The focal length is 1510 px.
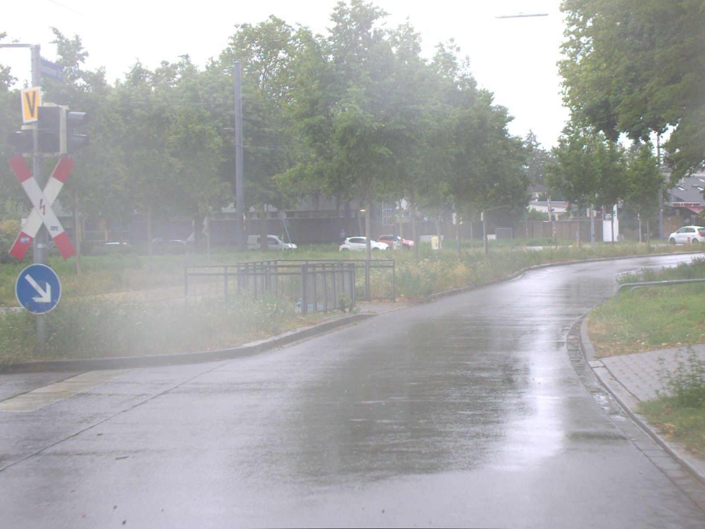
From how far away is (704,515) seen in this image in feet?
27.0

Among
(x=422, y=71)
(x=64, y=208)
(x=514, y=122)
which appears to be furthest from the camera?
(x=514, y=122)

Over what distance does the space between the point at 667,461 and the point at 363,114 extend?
83.1 feet

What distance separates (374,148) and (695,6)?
11.7m

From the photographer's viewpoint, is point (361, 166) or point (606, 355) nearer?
point (606, 355)

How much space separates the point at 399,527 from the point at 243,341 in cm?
1244

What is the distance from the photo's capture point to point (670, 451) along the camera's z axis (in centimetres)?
1088

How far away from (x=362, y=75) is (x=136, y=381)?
20.1m

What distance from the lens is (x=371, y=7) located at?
3685 cm

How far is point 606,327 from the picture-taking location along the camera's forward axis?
23141 millimetres

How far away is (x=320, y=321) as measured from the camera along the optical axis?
24184mm

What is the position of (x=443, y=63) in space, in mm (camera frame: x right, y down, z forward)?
(2617, -5732, 43302)

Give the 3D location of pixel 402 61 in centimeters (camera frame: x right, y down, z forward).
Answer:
(122, -490, 3672)

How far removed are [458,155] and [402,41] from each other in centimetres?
814

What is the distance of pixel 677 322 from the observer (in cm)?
2220

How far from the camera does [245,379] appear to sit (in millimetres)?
15793

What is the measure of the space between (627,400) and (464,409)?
69.8 inches

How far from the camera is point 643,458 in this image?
33.9 feet

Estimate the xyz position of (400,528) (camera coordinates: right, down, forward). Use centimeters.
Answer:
(25, 136, 782)

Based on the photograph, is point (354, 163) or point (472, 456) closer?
point (472, 456)

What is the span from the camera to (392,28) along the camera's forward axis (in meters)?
37.2

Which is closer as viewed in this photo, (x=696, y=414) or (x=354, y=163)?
(x=696, y=414)

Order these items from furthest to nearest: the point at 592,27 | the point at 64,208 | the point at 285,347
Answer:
1. the point at 592,27
2. the point at 285,347
3. the point at 64,208
